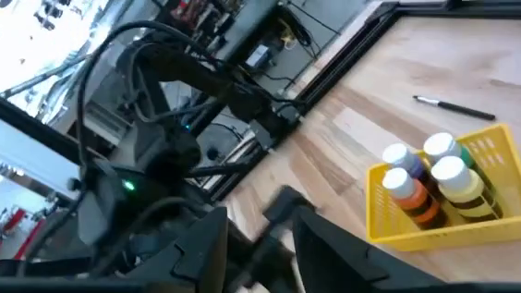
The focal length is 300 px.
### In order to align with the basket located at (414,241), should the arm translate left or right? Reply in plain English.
Measured against the claw, the basket located at (414,241) lies right.

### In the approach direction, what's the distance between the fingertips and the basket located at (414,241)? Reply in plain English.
Along where the gripper points, the separation between its tips and the basket located at (414,241) is 18.3 centimeters.

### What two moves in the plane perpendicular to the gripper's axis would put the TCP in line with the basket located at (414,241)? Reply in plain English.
Aligning the claw with the basket located at (414,241) in the gripper frame takes 18.9 centimeters to the right and 13.6 centimeters down.

